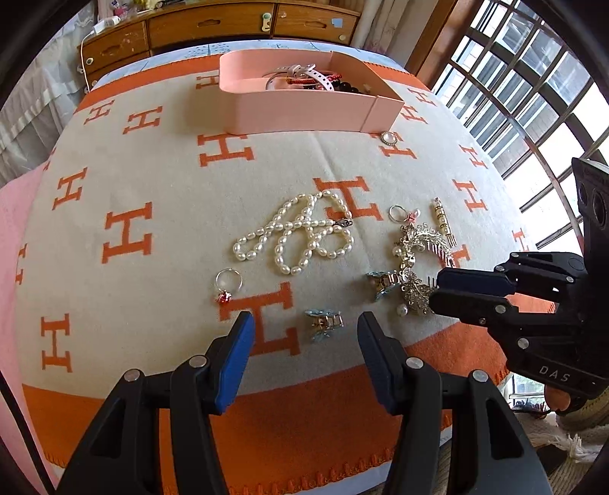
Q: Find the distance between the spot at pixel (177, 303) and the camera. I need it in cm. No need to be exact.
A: Roughly 13 centimeters
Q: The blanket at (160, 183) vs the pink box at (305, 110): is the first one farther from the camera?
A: Nope
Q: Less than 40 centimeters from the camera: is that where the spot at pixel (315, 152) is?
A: Yep
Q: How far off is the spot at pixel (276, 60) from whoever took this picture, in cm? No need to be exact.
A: Roughly 22 centimeters
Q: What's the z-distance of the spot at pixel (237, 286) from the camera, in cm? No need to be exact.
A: Roughly 14 centimeters
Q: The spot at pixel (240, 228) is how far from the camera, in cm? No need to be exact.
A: Roughly 15 centimeters
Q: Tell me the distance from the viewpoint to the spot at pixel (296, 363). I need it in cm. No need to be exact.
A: Roughly 13 centimeters
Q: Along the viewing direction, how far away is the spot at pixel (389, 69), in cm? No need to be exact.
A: Roughly 34 centimeters
